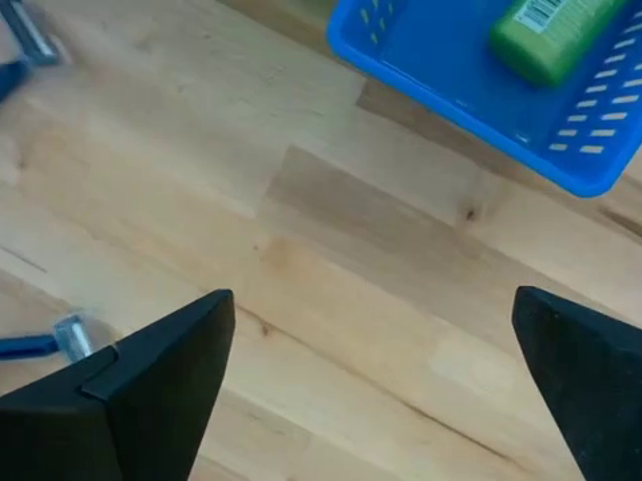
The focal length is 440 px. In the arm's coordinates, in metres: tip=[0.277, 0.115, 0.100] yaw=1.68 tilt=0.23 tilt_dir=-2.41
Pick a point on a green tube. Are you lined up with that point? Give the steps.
Green tube: pixel (546, 27)
Where the gripper would land: (395, 241)
Offset right in the image ≈ 0.056 m
Offset up in the image ≈ 0.090 m
Image right, in the arm's axes = (cos(yaw), sin(yaw)) = (cos(1.68), sin(1.68)) = (-0.109, 0.994)
Image up, in the arm's axes = (-sin(yaw), cos(yaw)) = (-0.994, -0.109)
Move = offset right * image right + offset up * image up = 0.056 * (-0.109, 0.994) + 0.090 * (-0.994, -0.109) = (-0.096, 0.046) m
Target = tip + move = (0.277, 0.115) + (-0.096, 0.046) = (0.181, 0.161) m
Length of the move = sqrt((-0.096)^2 + 0.046^2) = 0.106 m
Lined up (within 0.02 m)? 0.106 >= 0.02, so no
